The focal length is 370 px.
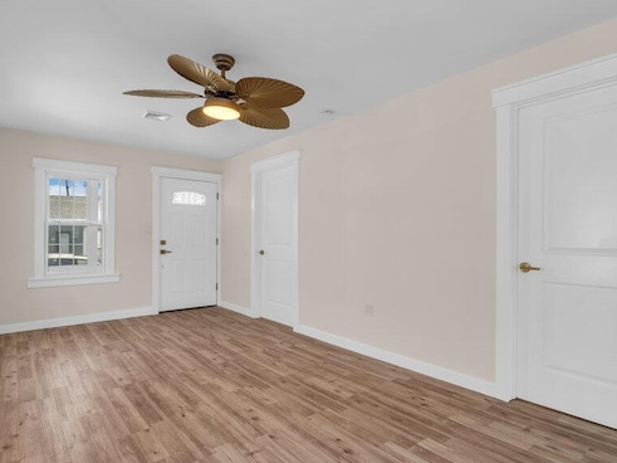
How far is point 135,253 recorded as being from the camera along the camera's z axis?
5.70 m

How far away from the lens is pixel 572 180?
94.1 inches

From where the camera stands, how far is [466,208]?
290 centimetres

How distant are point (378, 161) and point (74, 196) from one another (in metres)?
4.29

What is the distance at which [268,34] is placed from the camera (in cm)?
247

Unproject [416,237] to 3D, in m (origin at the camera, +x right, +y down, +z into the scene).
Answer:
(0.98, 0.05, 3.27)

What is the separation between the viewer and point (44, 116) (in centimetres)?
427

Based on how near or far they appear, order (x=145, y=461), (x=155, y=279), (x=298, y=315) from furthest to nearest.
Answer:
(x=155, y=279)
(x=298, y=315)
(x=145, y=461)

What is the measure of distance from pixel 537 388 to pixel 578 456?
0.64m

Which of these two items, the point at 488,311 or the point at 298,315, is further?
the point at 298,315

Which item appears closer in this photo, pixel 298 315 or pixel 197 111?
pixel 197 111

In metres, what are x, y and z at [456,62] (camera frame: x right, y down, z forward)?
(1.13, -1.28, 2.77)

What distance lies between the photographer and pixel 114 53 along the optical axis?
109 inches

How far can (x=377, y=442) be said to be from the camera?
214 centimetres

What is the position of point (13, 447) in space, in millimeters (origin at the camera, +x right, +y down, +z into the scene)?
(-1679, 1232, 2182)

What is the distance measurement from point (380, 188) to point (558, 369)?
2.08 m

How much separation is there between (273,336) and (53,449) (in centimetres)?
254

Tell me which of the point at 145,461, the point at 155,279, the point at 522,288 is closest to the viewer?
the point at 145,461

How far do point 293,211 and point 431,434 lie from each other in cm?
314

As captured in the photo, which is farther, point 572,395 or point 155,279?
point 155,279

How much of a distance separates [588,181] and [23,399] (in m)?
4.26

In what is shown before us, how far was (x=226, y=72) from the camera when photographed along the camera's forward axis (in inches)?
119

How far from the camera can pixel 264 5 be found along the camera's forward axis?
7.12ft
